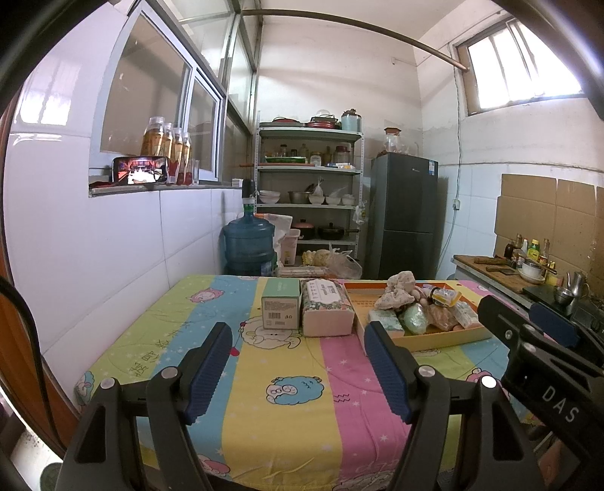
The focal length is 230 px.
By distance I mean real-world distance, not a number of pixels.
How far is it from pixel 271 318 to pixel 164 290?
0.356 meters

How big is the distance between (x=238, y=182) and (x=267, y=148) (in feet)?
3.079

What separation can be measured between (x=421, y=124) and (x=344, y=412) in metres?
3.066

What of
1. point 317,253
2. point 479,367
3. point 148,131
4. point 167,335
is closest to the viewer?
point 479,367

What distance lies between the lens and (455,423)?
18.4 centimetres

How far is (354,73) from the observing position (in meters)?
1.981

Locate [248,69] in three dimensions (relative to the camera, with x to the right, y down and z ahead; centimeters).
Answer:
(-54.0, -201.4, 173.0)

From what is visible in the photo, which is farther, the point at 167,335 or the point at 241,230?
the point at 241,230

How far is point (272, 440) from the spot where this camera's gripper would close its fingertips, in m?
0.168

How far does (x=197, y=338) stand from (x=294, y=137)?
2274 millimetres

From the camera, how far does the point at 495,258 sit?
3.614 feet

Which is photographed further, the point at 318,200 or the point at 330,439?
the point at 318,200

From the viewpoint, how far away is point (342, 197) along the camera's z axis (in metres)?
2.127

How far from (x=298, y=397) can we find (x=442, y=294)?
1.016ft

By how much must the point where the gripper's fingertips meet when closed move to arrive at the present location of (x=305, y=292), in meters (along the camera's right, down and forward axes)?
(0.010, 0.019, 0.302)

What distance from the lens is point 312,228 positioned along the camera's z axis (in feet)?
7.280

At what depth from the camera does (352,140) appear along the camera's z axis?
2.112 m

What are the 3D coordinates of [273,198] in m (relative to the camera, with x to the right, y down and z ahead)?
(-0.252, -0.601, 2.090)

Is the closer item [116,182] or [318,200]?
[116,182]

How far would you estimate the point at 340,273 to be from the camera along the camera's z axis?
1.264m

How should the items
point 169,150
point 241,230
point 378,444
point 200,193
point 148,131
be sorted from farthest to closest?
point 241,230, point 200,193, point 169,150, point 148,131, point 378,444

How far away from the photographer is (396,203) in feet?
6.337

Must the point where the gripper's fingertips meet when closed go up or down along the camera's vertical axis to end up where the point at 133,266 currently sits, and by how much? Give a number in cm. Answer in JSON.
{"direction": "up", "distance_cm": 2.8}

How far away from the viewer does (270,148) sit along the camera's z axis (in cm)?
220.9

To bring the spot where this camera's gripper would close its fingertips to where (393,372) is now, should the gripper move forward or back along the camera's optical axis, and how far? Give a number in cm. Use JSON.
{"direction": "back", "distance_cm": 4.9}

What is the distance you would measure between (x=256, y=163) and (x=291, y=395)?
200.3 centimetres

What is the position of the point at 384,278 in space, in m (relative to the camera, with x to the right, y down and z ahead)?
(0.822, 0.149, 2.145)
